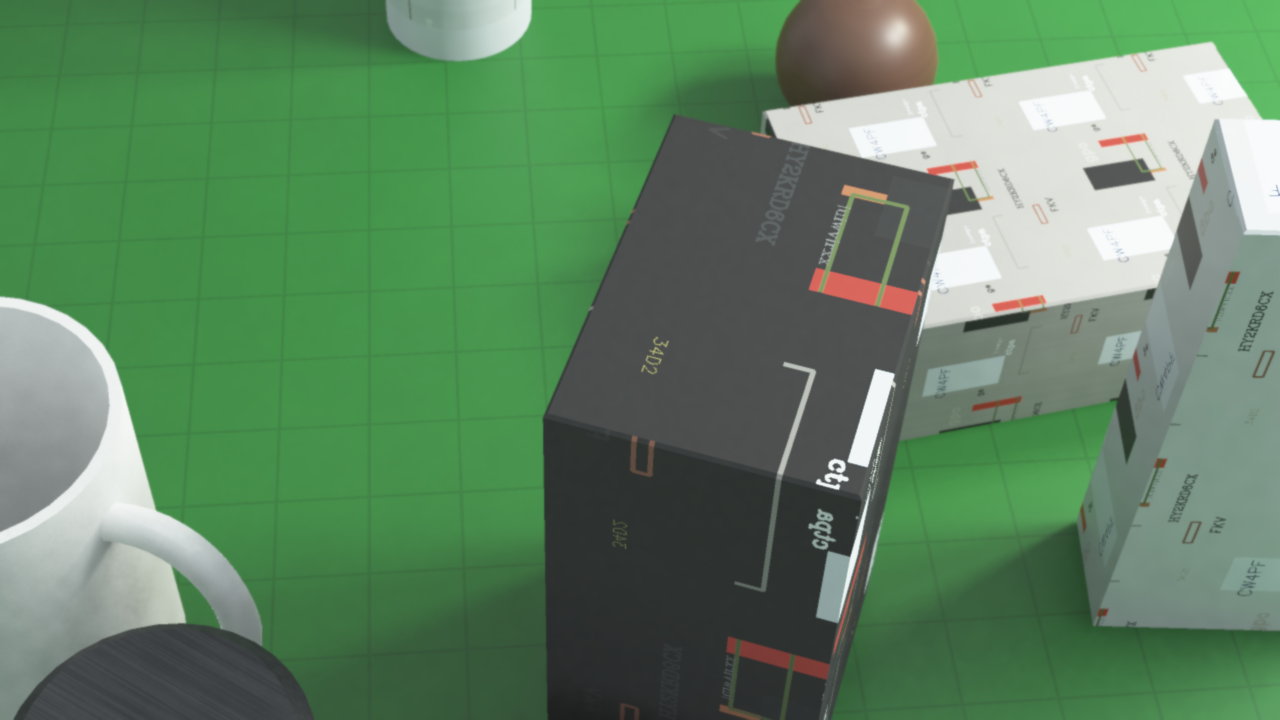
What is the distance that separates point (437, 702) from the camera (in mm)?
557

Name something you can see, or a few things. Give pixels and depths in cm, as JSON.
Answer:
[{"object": "ball", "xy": [854, 50], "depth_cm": 66.4}]

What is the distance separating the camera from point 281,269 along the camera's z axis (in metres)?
0.660

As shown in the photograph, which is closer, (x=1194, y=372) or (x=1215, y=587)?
(x=1194, y=372)

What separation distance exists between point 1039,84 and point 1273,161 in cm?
18.8

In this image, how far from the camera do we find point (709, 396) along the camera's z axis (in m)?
0.410

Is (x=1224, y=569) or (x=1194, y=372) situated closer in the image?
(x=1194, y=372)

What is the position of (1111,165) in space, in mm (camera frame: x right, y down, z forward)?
(149, -61, 623)

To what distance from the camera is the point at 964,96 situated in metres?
0.641

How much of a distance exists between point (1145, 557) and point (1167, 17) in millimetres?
283

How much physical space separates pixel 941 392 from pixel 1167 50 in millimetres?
150

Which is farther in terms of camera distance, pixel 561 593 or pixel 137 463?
pixel 137 463

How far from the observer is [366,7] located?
2.445ft

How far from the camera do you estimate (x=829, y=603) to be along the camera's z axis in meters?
0.425

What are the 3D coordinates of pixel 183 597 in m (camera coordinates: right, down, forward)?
(-0.133, 0.069, 0.577)

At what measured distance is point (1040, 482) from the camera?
0.612 metres

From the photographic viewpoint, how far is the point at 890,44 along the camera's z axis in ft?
2.182

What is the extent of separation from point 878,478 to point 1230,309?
96mm
